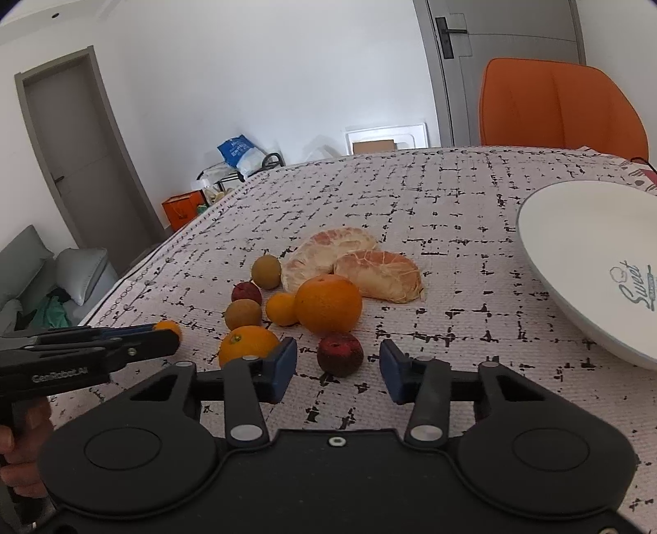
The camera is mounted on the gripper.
Planning a pinch grasp on the dark red fruit: how wide is it? Tell me briefly.
=> Around 2.6 centimeters across.
What's the depth to the white bowl? Tell me briefly.
=> 19.2 centimeters.
